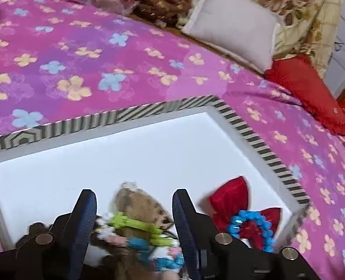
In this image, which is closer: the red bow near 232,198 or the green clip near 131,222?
That's the green clip.
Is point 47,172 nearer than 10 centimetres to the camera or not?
no
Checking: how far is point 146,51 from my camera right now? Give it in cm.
Somewhere near 47.4 centimetres.
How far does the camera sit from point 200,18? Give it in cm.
82.5 centimetres from the camera.
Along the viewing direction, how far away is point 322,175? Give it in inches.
The depth is 17.2 inches.
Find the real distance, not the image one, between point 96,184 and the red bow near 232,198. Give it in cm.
I'd say 13.7 centimetres.
